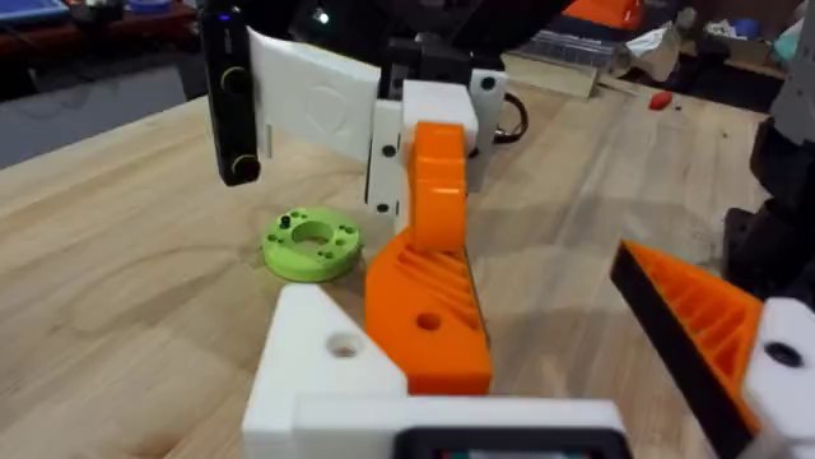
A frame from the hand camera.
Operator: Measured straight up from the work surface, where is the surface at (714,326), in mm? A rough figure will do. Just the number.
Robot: 209
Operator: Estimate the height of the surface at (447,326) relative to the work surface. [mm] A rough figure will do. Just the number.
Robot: 173
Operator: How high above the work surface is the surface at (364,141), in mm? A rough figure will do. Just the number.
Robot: 154
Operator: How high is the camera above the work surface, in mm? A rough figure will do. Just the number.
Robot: 285
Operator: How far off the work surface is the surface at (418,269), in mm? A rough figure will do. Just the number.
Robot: 169
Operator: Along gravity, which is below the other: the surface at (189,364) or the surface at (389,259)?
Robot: surface at (189,364)
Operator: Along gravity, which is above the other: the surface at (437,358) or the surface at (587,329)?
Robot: surface at (437,358)
